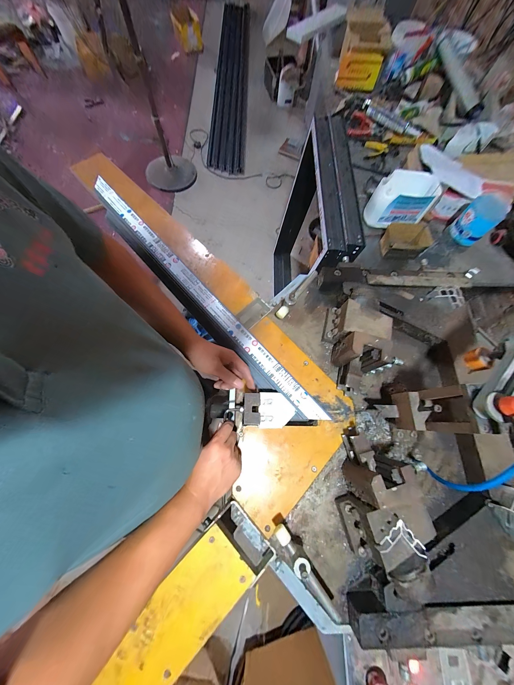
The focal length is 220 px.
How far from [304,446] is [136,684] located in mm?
459

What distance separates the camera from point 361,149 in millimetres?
1077

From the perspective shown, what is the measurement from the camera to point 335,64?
137.6 centimetres

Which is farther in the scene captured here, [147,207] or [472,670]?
[147,207]

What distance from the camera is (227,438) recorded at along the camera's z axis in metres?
0.419

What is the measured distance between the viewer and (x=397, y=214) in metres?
0.829

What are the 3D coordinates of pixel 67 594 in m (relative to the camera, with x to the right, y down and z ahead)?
(-0.203, 0.270, 0.241)

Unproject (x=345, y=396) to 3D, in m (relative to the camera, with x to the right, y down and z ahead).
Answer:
(0.208, 0.127, 0.531)

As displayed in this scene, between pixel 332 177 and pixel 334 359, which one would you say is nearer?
pixel 334 359

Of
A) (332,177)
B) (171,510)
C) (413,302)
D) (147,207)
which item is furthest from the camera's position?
(332,177)

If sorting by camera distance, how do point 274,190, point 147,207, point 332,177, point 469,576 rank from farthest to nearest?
point 274,190 > point 332,177 > point 147,207 > point 469,576

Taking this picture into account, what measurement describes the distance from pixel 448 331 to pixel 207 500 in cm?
64.2

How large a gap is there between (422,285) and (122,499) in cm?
73.4

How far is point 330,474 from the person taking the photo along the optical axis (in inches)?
18.97

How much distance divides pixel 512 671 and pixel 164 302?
947mm

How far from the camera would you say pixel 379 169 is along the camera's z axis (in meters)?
1.066

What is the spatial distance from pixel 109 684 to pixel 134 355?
565mm

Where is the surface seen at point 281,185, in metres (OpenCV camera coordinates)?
(0.229, -1.469, 2.099)

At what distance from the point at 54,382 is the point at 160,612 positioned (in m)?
0.510

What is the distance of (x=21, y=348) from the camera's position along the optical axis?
14.2cm

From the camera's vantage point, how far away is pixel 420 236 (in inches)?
32.15

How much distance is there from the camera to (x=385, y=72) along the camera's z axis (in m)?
1.269

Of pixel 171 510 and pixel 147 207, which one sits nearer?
pixel 171 510
